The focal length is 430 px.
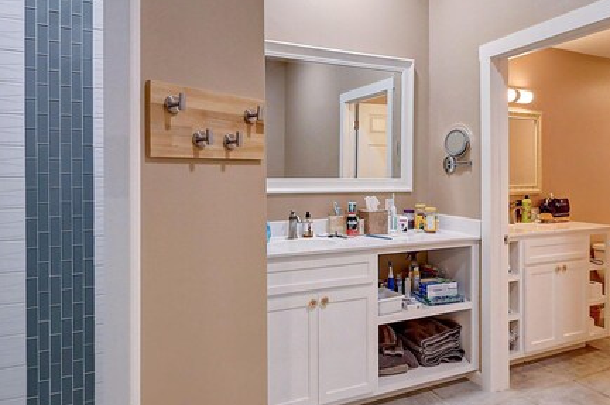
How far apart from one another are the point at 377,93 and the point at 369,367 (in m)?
1.67

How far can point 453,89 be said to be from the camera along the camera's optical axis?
272cm

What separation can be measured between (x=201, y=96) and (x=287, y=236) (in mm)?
1420

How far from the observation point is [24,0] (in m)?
1.87

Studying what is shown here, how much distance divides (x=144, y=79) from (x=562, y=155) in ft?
12.0

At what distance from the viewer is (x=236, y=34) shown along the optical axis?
1300mm

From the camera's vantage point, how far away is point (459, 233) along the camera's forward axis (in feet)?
8.77

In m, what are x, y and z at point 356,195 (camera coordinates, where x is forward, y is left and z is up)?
(2.78, -0.34, 0.05)

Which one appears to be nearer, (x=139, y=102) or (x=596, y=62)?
(x=139, y=102)

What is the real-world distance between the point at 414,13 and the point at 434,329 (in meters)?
2.09

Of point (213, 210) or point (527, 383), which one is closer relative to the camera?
point (213, 210)

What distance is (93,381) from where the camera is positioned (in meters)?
2.11

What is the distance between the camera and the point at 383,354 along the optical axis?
2.52 metres

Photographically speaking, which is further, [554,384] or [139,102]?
[554,384]

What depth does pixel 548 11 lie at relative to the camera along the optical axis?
6.76ft

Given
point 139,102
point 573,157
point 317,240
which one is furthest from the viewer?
point 573,157

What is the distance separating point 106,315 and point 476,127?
2.20 m

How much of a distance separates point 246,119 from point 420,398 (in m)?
1.99

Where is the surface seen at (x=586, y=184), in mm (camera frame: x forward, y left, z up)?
(3762, -2538, 169)

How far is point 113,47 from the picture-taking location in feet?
3.73

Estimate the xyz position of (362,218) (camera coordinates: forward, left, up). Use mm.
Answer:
(2701, -362, -91)

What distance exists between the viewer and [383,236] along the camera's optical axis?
2595 millimetres

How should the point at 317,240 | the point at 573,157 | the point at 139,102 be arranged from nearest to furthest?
the point at 139,102
the point at 317,240
the point at 573,157
